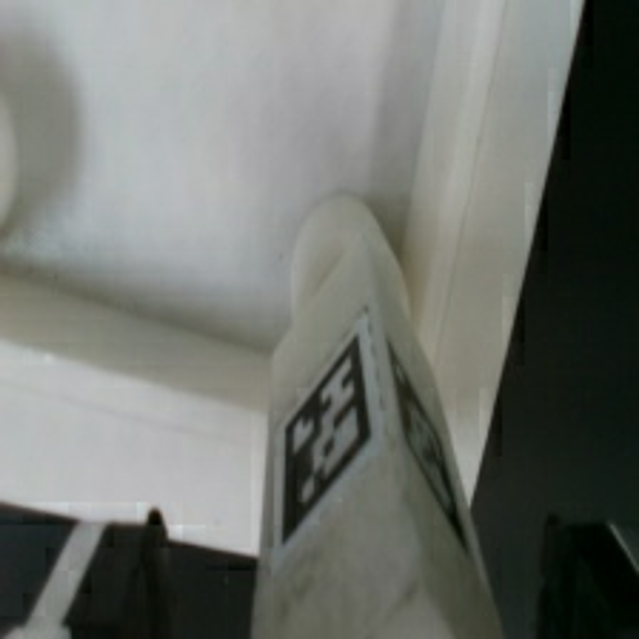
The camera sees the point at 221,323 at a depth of 0.149 m.
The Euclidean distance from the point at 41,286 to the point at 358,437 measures 0.112 m.
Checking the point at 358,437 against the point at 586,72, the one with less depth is the point at 358,437.
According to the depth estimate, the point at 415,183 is 0.146 m from the camera.
